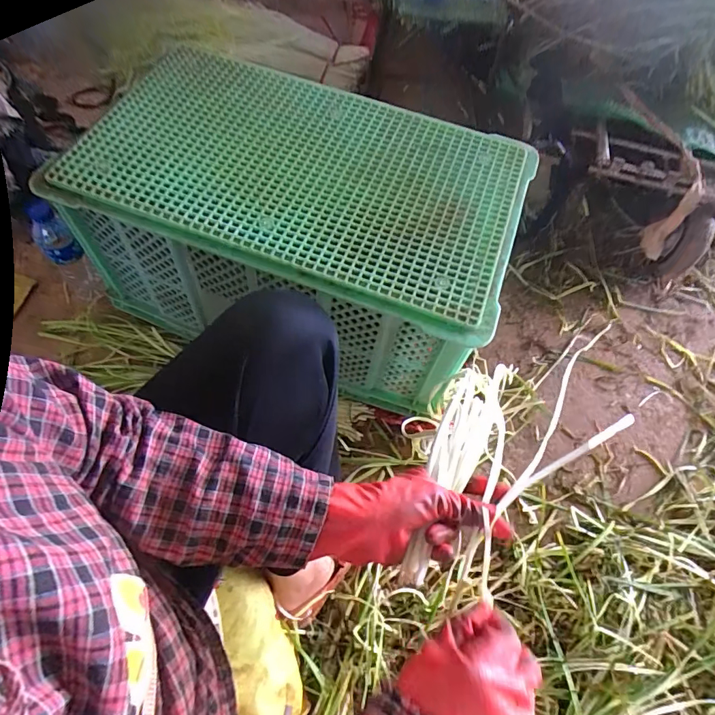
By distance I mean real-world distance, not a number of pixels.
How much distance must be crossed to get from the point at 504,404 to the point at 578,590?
1.022 feet

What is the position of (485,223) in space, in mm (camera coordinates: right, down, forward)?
(175, -183, 612)

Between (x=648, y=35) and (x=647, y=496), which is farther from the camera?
(x=648, y=35)

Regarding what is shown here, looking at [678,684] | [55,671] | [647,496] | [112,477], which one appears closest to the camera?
[55,671]

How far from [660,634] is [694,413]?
0.410 meters

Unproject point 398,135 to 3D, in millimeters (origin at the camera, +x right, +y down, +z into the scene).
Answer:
(61, -334, 673)

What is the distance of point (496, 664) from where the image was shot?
30.7cm

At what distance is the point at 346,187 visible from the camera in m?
0.626

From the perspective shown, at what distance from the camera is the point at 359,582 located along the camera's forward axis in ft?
2.175

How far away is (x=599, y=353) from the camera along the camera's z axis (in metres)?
0.883

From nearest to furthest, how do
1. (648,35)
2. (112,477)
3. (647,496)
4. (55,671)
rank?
(55,671)
(112,477)
(647,496)
(648,35)

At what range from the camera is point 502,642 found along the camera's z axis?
0.322m

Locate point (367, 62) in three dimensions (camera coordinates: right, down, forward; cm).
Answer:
(2.4, -71.7, 108.5)

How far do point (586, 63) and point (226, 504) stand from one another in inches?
44.09

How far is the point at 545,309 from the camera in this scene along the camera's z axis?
3.028 feet

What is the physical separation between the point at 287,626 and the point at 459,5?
1.118 m

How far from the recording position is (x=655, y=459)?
0.796 m

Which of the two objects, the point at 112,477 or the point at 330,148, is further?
the point at 330,148

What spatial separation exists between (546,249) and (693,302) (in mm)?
326

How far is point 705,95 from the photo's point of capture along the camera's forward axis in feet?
2.948

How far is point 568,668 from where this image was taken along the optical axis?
0.612m

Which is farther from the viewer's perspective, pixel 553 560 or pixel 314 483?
pixel 553 560

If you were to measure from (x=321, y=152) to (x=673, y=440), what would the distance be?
0.791 m
